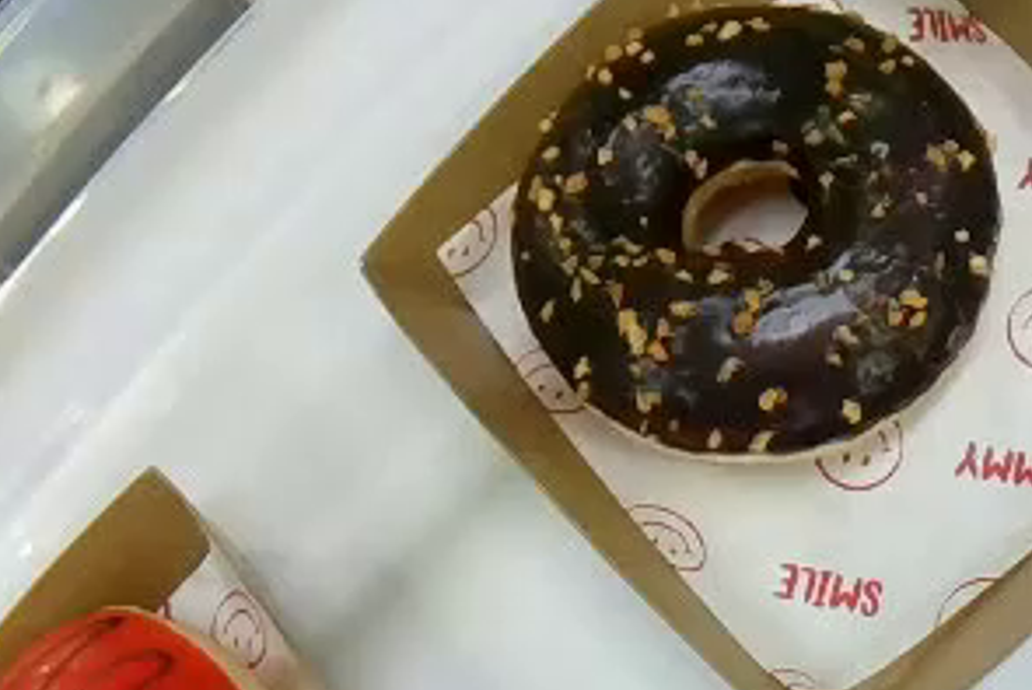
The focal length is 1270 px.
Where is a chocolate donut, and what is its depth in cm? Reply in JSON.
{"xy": [739, 348], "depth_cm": 21.9}
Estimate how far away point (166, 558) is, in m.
0.27
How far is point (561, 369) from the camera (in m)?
0.23
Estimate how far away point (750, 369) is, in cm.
21.9
